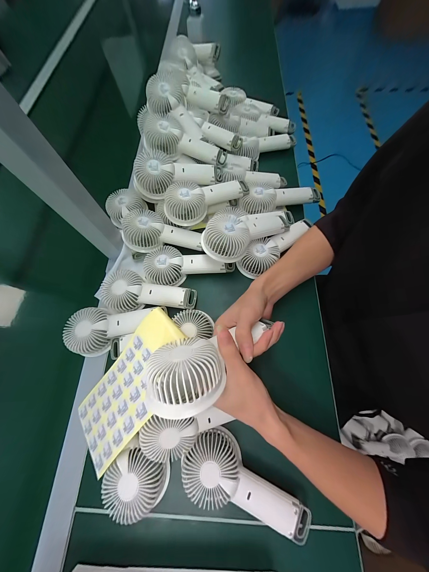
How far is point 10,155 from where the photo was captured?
0.677 ft

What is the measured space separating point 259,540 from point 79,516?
26.0cm

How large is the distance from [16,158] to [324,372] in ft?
1.625

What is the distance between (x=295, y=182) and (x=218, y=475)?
633 millimetres

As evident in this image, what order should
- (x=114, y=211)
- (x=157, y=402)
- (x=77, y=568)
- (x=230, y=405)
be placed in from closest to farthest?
(x=157, y=402), (x=230, y=405), (x=77, y=568), (x=114, y=211)

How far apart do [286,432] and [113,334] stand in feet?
0.998

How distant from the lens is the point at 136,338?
305 millimetres

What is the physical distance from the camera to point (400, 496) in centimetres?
22.7

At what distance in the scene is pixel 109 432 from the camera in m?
0.279

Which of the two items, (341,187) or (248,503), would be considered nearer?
(248,503)

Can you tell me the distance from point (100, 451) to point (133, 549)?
0.137m

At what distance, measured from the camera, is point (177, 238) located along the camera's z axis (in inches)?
15.70

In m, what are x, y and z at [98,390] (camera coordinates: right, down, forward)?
(-0.191, 0.172, 0.315)

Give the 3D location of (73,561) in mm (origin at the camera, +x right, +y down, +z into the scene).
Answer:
(-189, 368, 255)

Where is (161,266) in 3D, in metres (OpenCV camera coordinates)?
(-0.104, -0.038, 0.374)

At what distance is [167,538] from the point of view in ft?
0.881

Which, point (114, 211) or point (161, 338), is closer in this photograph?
point (161, 338)

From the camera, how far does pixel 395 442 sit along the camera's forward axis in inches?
26.27

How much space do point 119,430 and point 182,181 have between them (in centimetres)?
44.5

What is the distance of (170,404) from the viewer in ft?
0.601

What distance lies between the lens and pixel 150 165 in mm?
376

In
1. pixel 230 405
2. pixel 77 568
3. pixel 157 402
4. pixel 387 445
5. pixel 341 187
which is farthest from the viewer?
pixel 341 187
